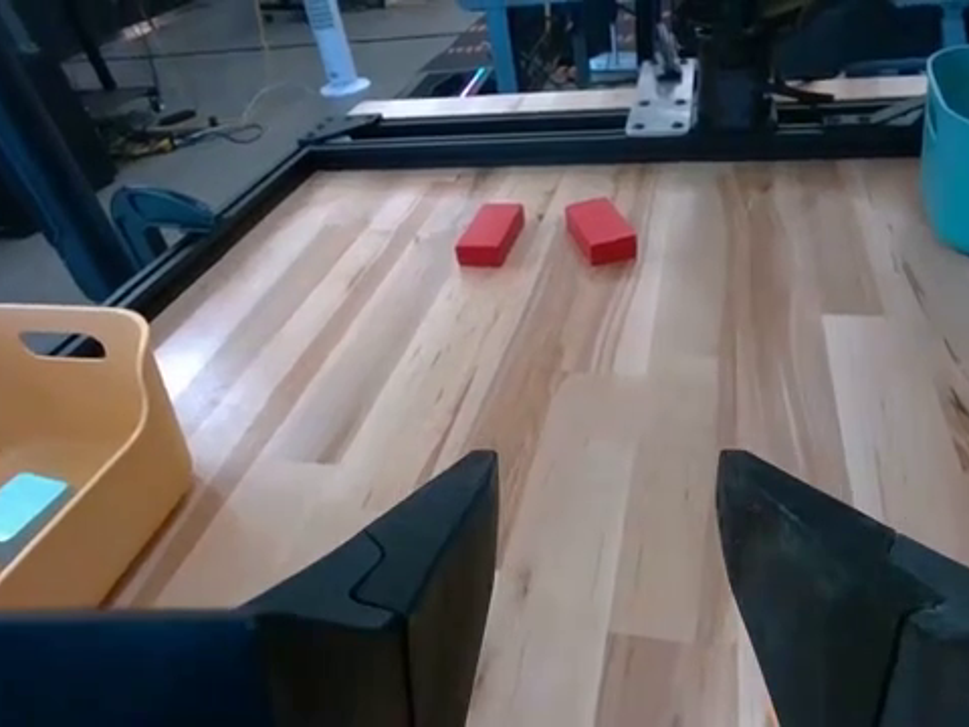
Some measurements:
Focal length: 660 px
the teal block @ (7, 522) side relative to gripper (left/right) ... left
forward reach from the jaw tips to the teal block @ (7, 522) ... 118 mm
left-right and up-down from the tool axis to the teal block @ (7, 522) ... 223 mm left; 86 mm down
